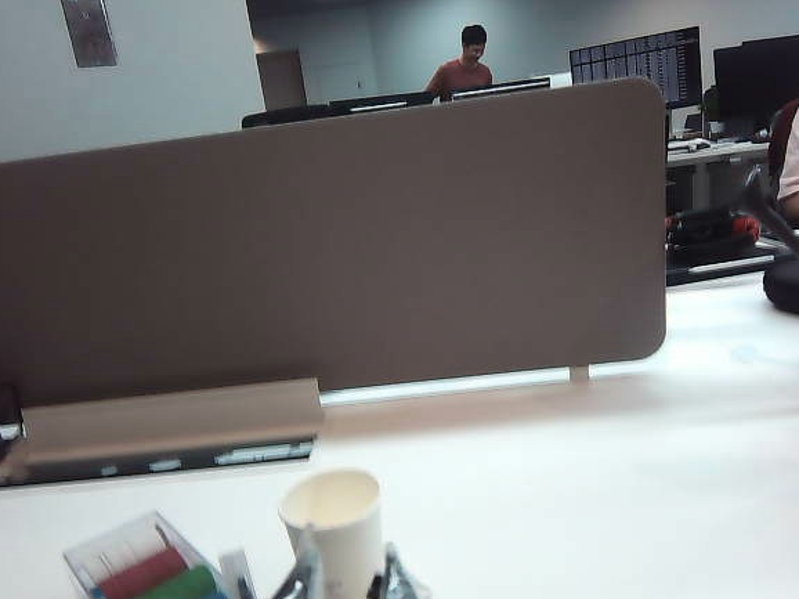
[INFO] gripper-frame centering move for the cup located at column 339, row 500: left 47 mm; down 276 mm
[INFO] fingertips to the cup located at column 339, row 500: 384 mm
